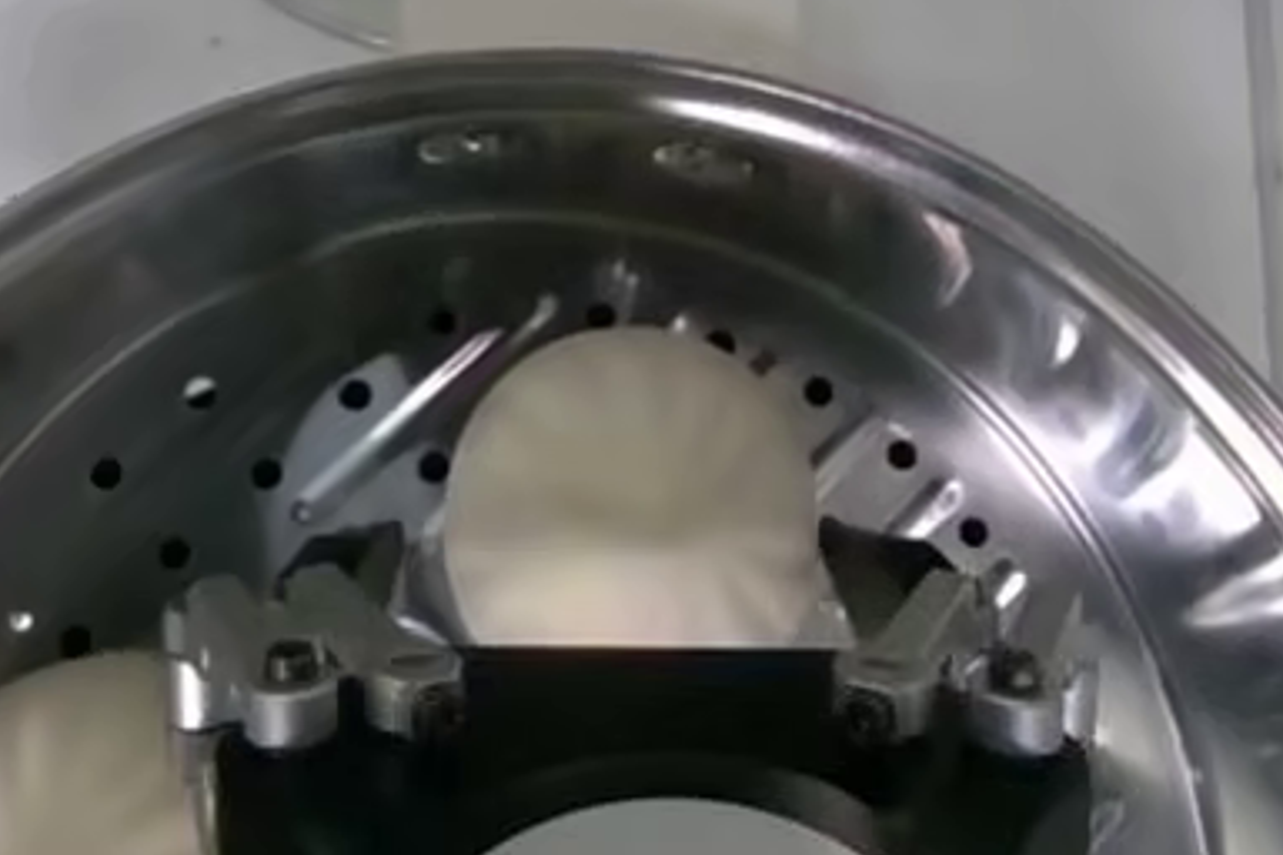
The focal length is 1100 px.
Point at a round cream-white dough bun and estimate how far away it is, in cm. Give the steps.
Pixel: (629, 539)
Edges: (452, 487), (813, 487)
Size in pixels = 813 - 452 = 361 px
Real size ≈ 6.9 cm
Depth = focal length · real size / size in pixels = 1100 · 6.9 / 361 = 21.0 cm
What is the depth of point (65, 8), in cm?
41.0
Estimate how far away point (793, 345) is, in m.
0.248
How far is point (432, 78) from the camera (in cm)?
18.3
